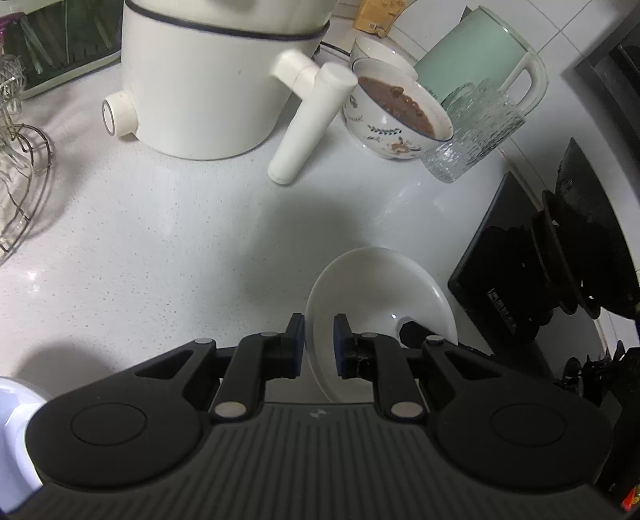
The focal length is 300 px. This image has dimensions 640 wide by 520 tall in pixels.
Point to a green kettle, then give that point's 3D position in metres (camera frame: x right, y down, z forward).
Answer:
(480, 55), at (0.251, -0.306, 0.343)

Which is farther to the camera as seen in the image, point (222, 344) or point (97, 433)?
point (222, 344)

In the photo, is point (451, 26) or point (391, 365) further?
point (451, 26)

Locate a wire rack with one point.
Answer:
[20,192]

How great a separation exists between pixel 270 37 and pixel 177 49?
0.192 feet

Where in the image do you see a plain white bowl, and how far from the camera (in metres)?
(380,288), 0.205 metres

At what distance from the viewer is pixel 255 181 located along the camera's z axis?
0.259m

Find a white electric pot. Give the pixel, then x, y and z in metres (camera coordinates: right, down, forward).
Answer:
[208,80], at (-0.073, -0.113, 0.165)

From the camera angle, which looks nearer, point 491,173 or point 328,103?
point 328,103

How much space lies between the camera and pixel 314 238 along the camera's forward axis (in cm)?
26.1

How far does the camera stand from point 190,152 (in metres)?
0.227

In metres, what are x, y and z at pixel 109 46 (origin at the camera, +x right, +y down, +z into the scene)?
(-0.245, -0.240, 0.221)

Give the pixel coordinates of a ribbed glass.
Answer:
(475, 132)

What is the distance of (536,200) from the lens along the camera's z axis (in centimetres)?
59.3

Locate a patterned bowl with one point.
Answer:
[389, 119]

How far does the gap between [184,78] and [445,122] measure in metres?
0.321

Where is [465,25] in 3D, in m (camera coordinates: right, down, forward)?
(0.237, -0.369, 0.339)

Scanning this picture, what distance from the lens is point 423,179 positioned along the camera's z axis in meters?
0.380

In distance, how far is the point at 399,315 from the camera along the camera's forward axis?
0.695 feet

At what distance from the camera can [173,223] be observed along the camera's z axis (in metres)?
0.210

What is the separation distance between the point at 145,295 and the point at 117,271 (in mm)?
29

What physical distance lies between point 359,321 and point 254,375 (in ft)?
0.466

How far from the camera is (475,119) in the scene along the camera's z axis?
322 millimetres
